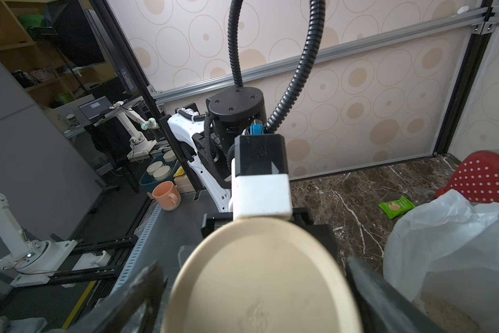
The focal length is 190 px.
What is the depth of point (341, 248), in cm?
55.7
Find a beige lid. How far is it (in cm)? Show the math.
Position in the image: (261, 279)
Endpoints: (178, 275), (343, 275)
Span in pixels = 343 - 178 = 165 px
True span: about 7.2 cm
Distance from the camera = focal length * true span / span in pixels = 190 * 7.2 / 165 = 8.3 cm
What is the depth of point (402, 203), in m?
0.602
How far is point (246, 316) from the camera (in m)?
0.079
